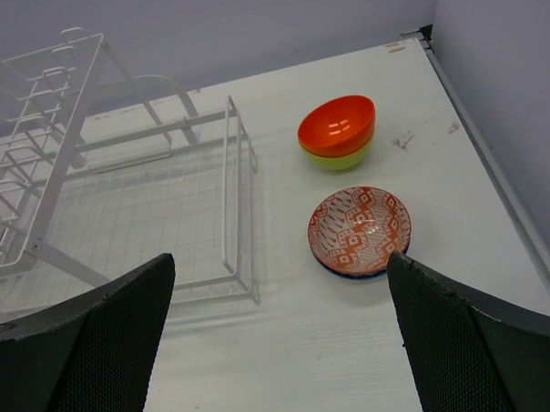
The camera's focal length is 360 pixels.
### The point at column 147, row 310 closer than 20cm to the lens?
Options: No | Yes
Yes

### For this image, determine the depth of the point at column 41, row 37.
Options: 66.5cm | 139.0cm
66.5cm

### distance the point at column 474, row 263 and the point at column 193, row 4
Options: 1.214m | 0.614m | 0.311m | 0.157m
0.614m

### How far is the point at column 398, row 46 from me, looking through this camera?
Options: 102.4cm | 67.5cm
67.5cm

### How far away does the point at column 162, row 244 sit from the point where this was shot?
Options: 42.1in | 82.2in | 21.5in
21.5in

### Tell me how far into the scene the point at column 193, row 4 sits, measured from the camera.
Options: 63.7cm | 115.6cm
63.7cm

